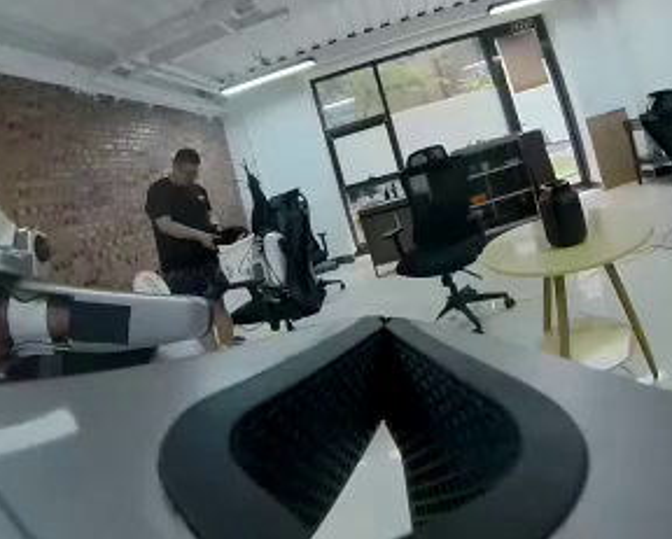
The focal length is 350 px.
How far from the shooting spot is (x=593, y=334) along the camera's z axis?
3.838ft

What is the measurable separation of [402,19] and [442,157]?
2.77 meters

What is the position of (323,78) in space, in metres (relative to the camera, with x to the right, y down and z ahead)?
(-0.246, -2.650, 4.480)

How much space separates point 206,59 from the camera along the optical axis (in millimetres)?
3613

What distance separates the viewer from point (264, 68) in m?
4.20

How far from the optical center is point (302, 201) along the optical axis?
2424 mm

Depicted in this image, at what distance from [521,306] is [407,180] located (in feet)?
3.83

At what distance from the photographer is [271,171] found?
4871 mm

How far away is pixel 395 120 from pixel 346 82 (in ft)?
2.91

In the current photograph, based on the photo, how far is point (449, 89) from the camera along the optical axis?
4165 millimetres

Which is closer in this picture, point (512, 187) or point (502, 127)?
point (512, 187)

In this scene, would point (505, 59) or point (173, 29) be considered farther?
point (505, 59)

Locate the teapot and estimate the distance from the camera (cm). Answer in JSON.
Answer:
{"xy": [558, 215], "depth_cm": 93.3}

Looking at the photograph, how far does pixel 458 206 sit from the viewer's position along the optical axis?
2268mm

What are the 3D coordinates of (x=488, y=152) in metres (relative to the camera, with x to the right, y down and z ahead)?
(1.625, -1.187, 3.372)

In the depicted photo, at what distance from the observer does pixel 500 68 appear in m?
3.90

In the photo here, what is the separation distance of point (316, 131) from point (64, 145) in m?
3.06

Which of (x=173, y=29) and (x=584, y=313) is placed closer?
(x=584, y=313)
